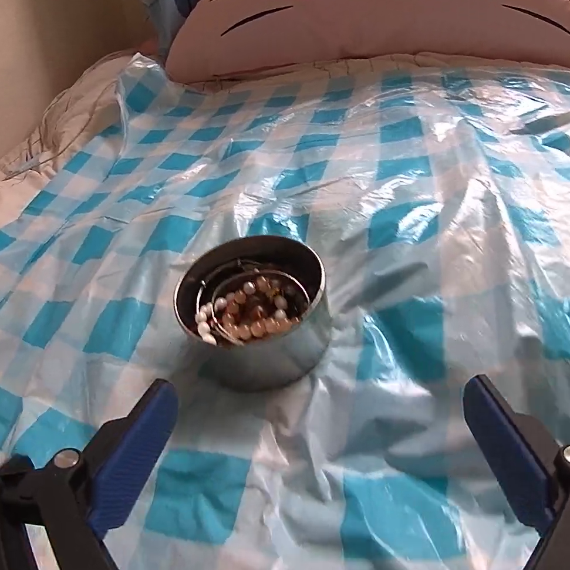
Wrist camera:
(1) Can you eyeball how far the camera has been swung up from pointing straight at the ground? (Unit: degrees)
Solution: 45 deg
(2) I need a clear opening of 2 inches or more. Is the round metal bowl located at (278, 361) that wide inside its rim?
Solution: Yes
